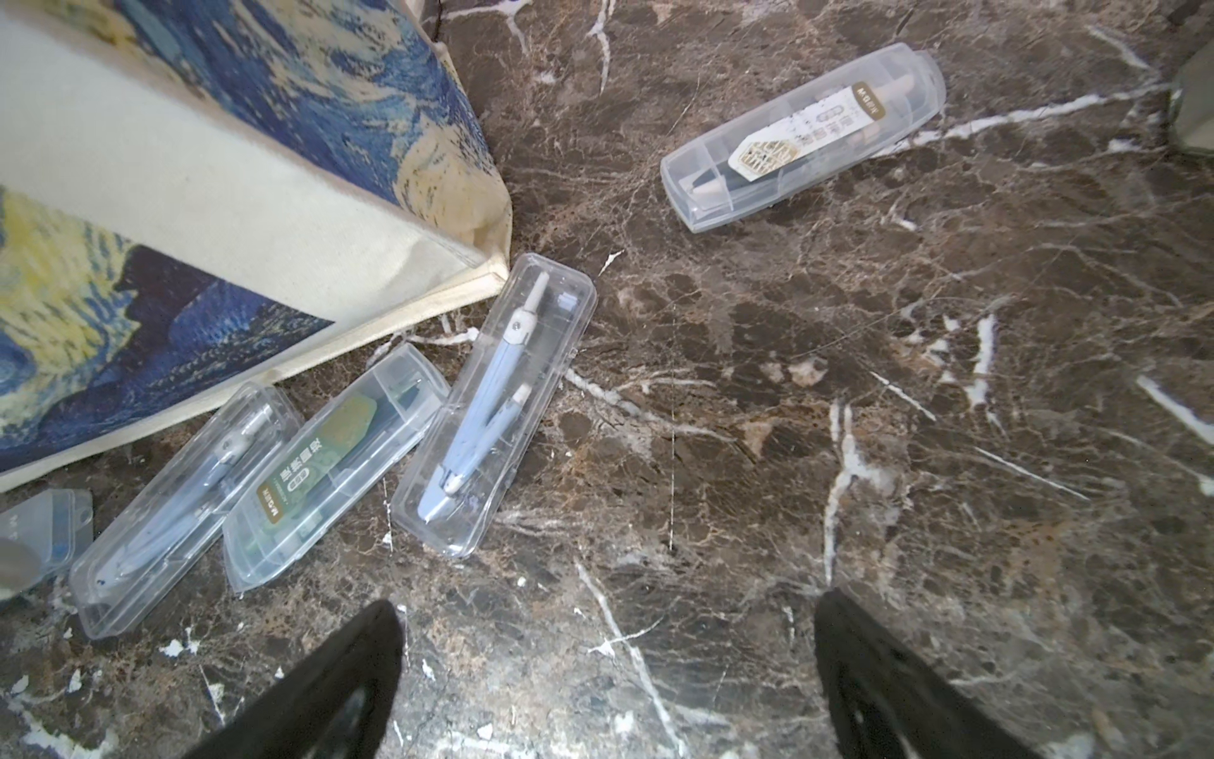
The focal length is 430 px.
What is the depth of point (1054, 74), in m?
0.20
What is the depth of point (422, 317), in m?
0.23
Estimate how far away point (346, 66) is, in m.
0.15
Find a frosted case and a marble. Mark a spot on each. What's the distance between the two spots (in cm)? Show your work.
Frosted case: pixel (145, 551), depth ≈ 22.3 cm
Marble: pixel (882, 393), depth ≈ 18.6 cm
Difference across the image ≈ 37.1 cm
Depth difference = 22.3 − 18.6 = 3.7 cm
Distance = √(difference across the image² + depth difference²) = √(37.1² + 3.7²) = 37.3 cm
